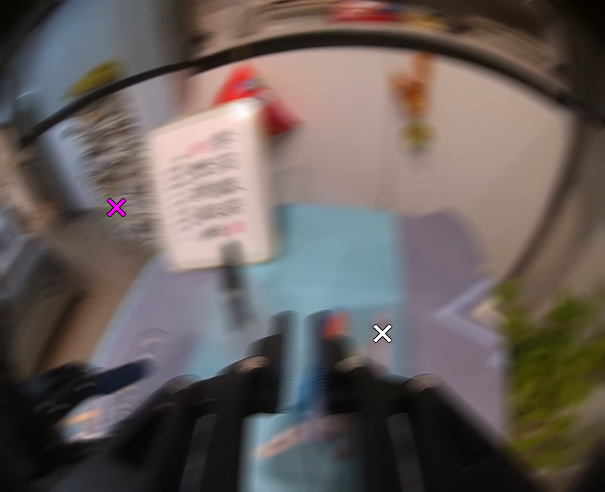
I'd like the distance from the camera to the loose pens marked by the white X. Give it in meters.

0.250 meters.

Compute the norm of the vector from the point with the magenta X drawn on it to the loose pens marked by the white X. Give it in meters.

1.542 meters.

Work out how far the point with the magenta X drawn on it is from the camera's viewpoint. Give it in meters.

1.085 meters.

